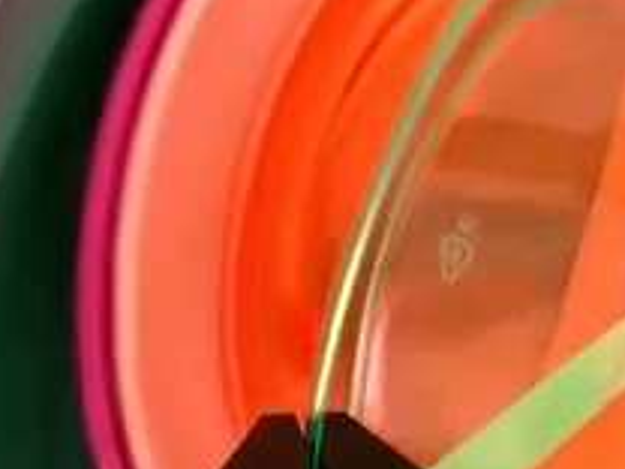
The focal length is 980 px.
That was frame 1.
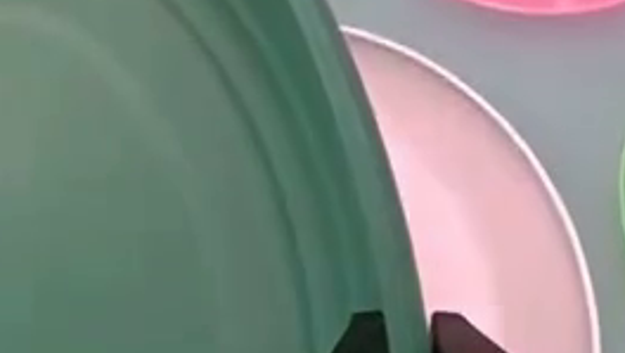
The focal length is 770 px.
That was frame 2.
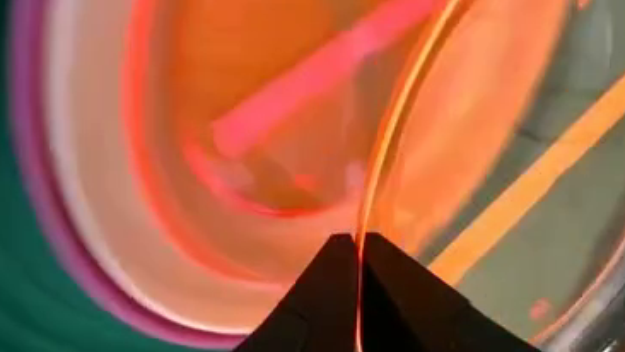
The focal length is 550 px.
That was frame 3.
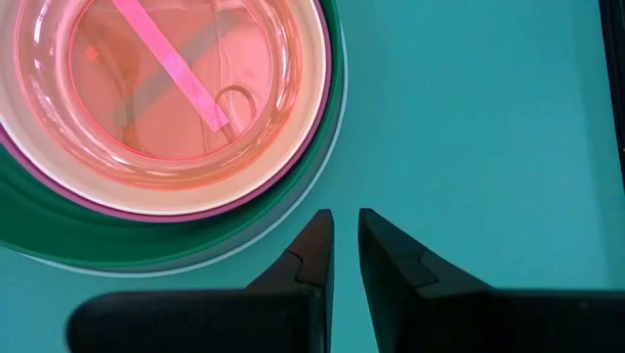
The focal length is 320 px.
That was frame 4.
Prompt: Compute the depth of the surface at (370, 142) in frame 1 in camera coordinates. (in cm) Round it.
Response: 16 cm

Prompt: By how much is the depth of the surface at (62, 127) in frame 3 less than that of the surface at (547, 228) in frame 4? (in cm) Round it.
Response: 15 cm

